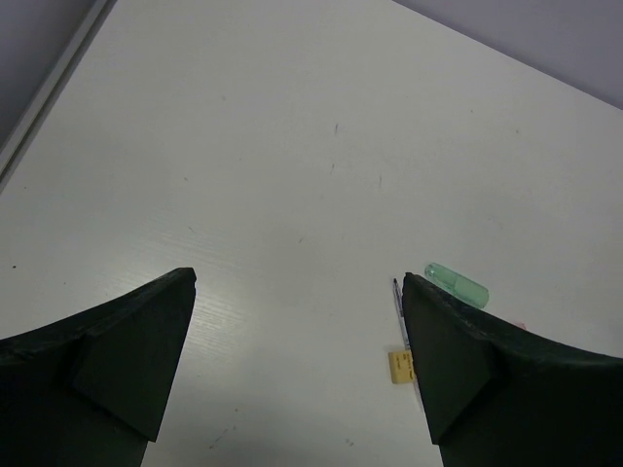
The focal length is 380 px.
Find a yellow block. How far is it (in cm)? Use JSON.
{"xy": [401, 362], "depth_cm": 40.5}
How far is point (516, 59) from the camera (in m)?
0.649
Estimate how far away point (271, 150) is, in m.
0.445
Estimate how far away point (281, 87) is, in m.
0.475
